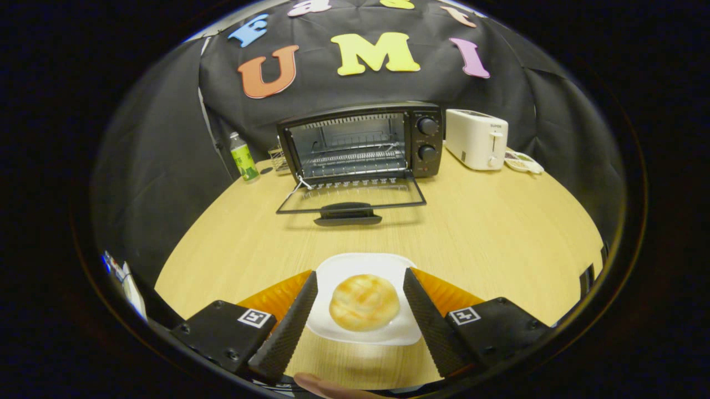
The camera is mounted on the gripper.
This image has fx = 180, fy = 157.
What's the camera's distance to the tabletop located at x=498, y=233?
223 mm
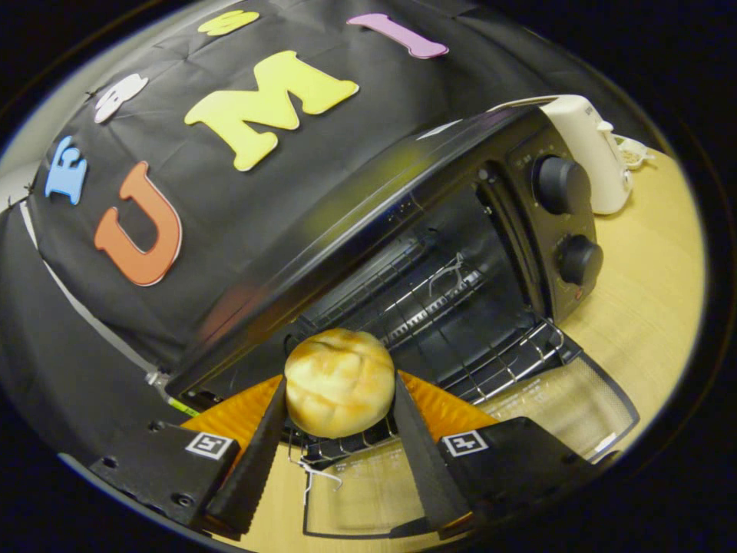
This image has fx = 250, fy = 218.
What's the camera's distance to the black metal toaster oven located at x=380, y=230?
90 mm
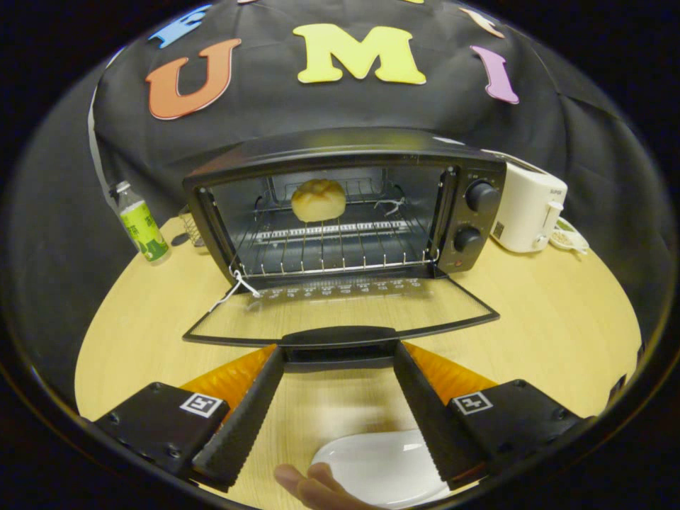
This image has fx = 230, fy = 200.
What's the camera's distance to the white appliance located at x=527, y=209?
263 mm
